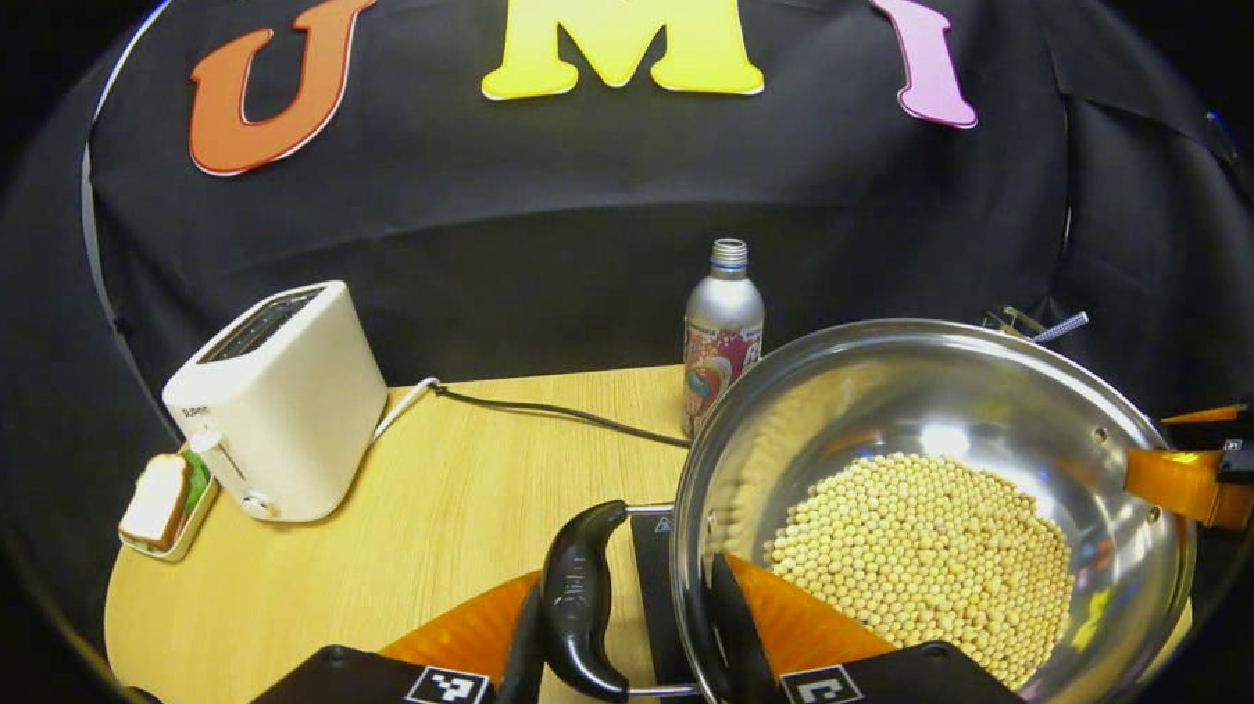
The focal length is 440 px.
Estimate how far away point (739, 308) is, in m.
0.297
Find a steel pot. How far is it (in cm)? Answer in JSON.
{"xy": [957, 395], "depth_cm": 19.2}
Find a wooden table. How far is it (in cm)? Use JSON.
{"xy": [428, 528], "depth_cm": 27.0}
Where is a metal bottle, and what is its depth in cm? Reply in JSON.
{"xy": [722, 339], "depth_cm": 30.5}
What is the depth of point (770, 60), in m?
0.411
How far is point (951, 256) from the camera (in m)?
0.549
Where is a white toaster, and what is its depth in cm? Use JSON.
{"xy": [279, 397], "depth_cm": 22.9}
